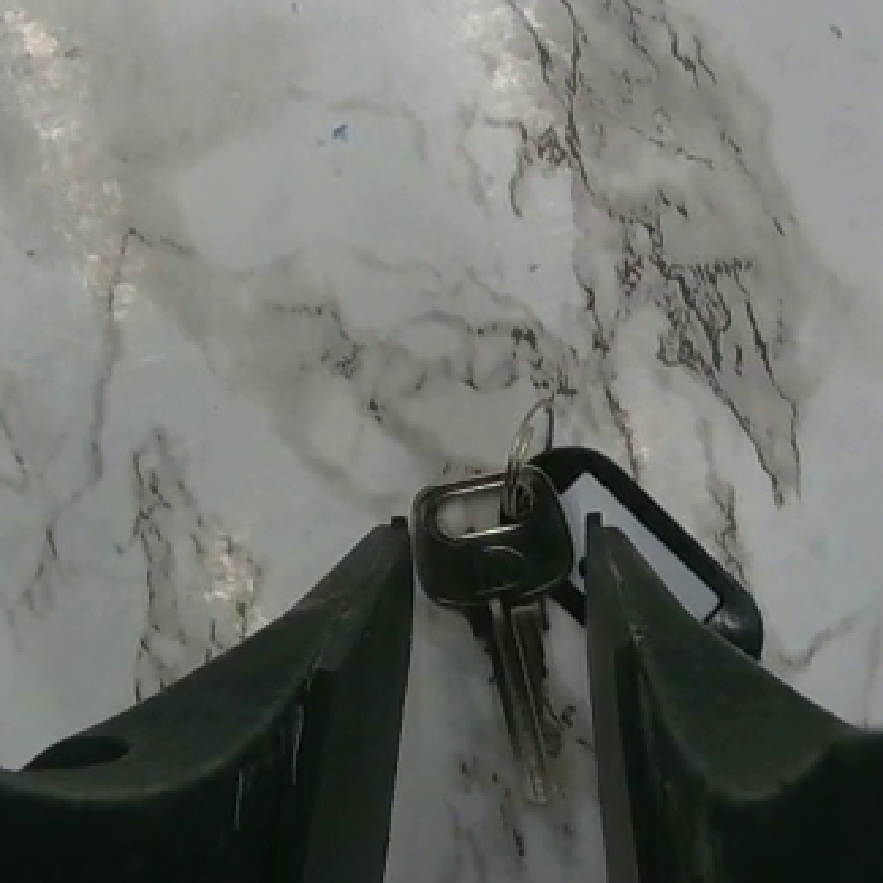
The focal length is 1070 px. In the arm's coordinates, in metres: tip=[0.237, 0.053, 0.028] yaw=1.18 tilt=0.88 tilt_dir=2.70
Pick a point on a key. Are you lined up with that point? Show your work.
Key: at (493, 571)
Where the gripper would land, going straight down: (493, 542)
Gap right in the image ≈ 0.000 m
Gap up in the image ≈ -0.004 m
Image right, in the arm's axes = (cos(yaw), sin(yaw)) = (cos(1.18), sin(1.18)) = (0.381, 0.925)
Image up, in the arm's axes = (-sin(yaw), cos(yaw)) = (-0.925, 0.381)
Move = gap right × image right + gap up × image up = 0.000 × (0.381, 0.925) + (-0.004) × (-0.925, 0.381) = (0.004, -0.002) m
New position = tip + move = (0.237, 0.053) + (0.004, -0.002) = (0.241, 0.051) m
Length of the move = √(0.004² + (-0.002)²) = 0.004 m
Lined up (within 0.02 m)? 0.004 < 0.02, so yes
